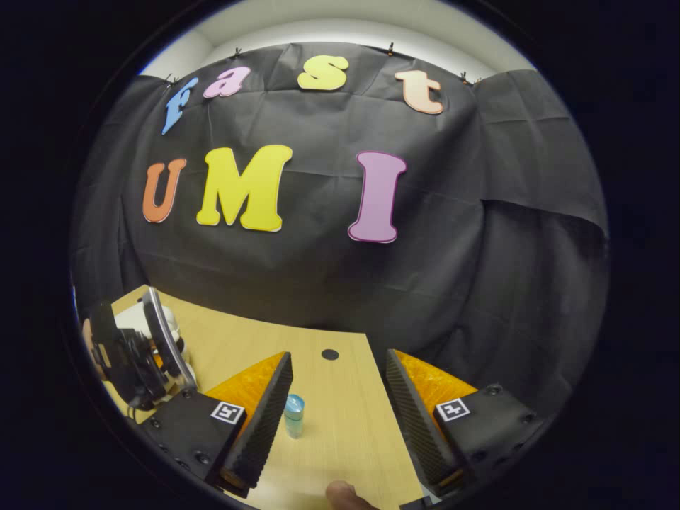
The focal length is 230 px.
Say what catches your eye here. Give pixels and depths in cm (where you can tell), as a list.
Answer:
- suitcase (168, 342)
- bottle (294, 416): 26.0 cm

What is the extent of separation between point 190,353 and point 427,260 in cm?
83.3

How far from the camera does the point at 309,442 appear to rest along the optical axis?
312mm

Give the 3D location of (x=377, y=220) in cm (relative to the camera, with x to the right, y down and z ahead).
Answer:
(11.6, -12.1, 69.7)

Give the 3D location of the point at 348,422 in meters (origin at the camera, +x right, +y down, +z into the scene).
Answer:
(0.022, 0.418, 0.388)

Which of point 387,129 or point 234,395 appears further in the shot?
point 387,129

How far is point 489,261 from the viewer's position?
2.389ft

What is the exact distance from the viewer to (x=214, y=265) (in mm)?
717

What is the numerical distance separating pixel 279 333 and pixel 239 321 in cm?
16.0

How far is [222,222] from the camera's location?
0.695 m

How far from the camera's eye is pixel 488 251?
73.3 centimetres

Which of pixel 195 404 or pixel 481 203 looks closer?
pixel 195 404

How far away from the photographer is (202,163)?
0.682 m

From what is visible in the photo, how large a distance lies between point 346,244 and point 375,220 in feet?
0.405

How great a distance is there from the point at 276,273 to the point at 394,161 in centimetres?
55.4

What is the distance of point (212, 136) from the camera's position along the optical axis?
0.670 meters

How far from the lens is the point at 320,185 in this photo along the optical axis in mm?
670
